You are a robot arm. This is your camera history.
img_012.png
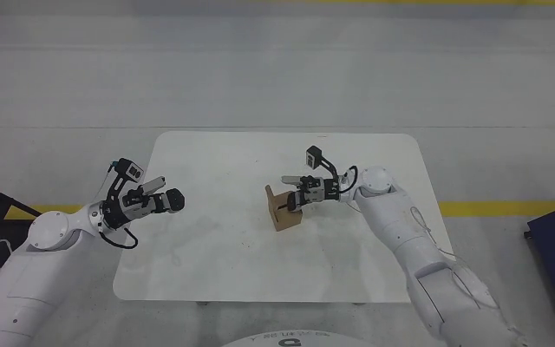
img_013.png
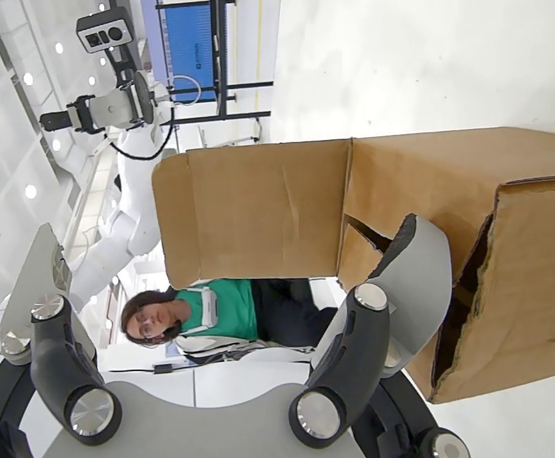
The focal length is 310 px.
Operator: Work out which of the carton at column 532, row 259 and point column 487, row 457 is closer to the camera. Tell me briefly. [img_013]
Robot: The carton at column 532, row 259.
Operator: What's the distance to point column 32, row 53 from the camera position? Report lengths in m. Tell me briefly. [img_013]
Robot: 3.56 m or so.
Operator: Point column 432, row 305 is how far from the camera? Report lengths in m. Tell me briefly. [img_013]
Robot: Estimated at 0.08 m.
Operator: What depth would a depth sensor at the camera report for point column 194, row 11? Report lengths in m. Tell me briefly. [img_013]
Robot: Somewhere near 3.48 m.
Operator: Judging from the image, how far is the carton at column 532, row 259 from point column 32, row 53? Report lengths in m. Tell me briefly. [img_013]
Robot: Around 5.56 m, point to point.
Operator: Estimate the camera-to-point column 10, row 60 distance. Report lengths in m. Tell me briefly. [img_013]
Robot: Looks like 3.28 m.
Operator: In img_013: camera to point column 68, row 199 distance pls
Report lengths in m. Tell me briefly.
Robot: 4.33 m.
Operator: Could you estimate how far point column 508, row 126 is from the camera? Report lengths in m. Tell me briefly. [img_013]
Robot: I'd estimate 0.16 m.
